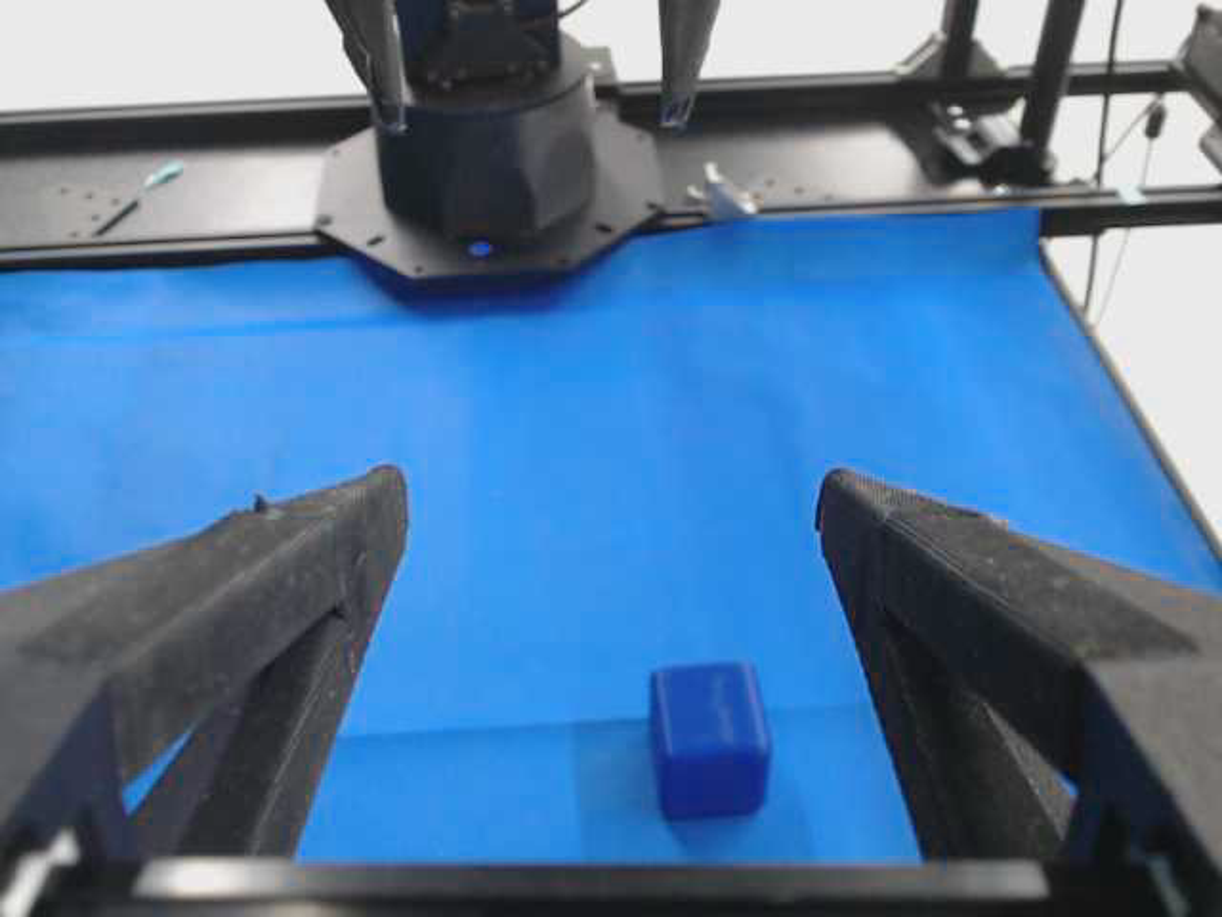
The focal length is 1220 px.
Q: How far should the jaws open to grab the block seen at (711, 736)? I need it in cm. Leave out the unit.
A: 3.9
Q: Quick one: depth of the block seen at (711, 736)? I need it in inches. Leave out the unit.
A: 16.3
